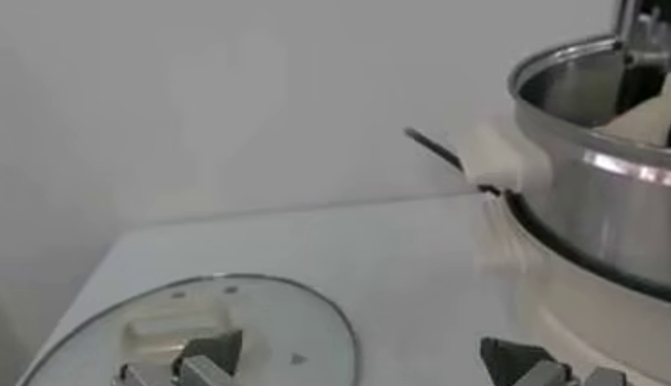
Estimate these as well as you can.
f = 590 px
Query: What's the distance between point (85,232) and point (429,49)? [centimeters] A rough figure will do. Write numbers in words.
Result: Forty-eight centimetres
Query: Tell me: point (85,232) or point (239,293), which is nearer the camera?
Result: Point (239,293)
Query: Which of point (429,49) and point (637,157) is the camera farther from?
Result: Point (429,49)
Query: I'd like to know which is nearer the camera: point (167,182) or point (614,63).
Result: Point (614,63)
Query: From the viewpoint of this shot, is point (133,173) under 40 centimetres away?
Result: No
Query: What distance is there between point (167,182) and point (637,157)? [centimeters] A rough figure will do. Write numbers in words.
Result: Fifty-six centimetres
Query: Please determine how far apart point (614,63) and point (133,173) are. [centimeters] A rough figure will do. Write numbers in words.
Result: Fifty-three centimetres
